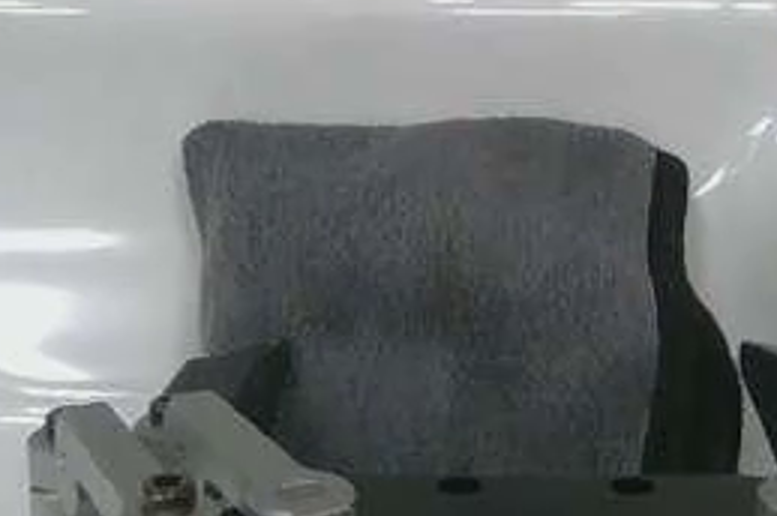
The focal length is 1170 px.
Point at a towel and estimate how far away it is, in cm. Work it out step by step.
Position in the image: (430, 259)
Opposite edges: (201, 302), (693, 296)
Size in pixels = sqrt((693 - 201)^2 + (302 - 296)^2) = 492 px
Real size: about 9.6 cm
Depth = focal length * real size / size in pixels = 1170 * 9.6 / 492 = 22.8 cm
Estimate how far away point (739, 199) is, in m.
0.267
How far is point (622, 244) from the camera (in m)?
0.229
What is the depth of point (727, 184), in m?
0.270
